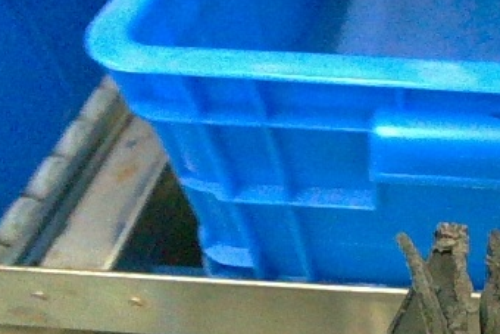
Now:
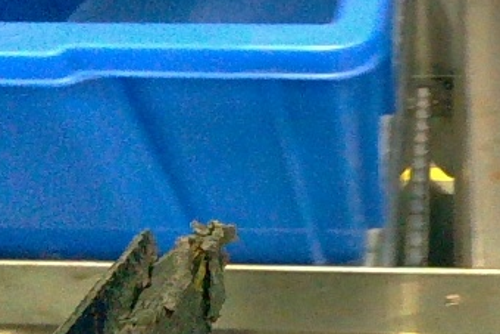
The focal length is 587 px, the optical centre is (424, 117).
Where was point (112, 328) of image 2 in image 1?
on the gripper
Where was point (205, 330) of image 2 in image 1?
on the gripper
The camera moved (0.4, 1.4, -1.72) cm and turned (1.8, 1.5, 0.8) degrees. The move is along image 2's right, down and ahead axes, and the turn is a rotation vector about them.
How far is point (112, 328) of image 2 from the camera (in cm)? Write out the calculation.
Same point in image 1: it moves with the camera, so can't triangulate
Depth by eye ≈ 7.3 cm
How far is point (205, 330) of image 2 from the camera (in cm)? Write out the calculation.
Same point in image 1: it moves with the camera, so can't triangulate
Depth by eye ≈ 9.2 cm
